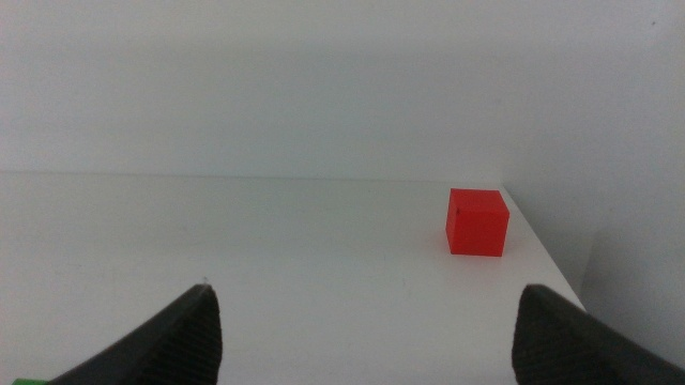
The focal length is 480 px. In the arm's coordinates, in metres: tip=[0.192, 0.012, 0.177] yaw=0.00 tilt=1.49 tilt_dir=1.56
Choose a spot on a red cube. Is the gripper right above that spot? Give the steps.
Red cube: pixel (476, 210)
Going straight down, the gripper lands: below the image
Offset right in the image ≈ 0.131 m
Offset up in the image ≈ 0.328 m
Image right, in the arm's axes = (cos(yaw), sin(yaw)) = (cos(0.00), sin(0.00)) = (1.000, 0.000)
Image up, in the arm's axes = (-sin(yaw), cos(yaw)) = (0.000, 1.000)
Move = offset right × image right + offset up × image up = 0.131 × (1.000, 0.000) + 0.328 × (0.000, 1.000) = (0.131, 0.328) m
Target = tip + move = (0.192, 0.012) + (0.131, 0.328) = (0.323, 0.340) m
Distance to move = √(0.131² + 0.328²) = 0.353 m
Lined up (within 0.02 m)? 0.353 ≥ 0.02, so no
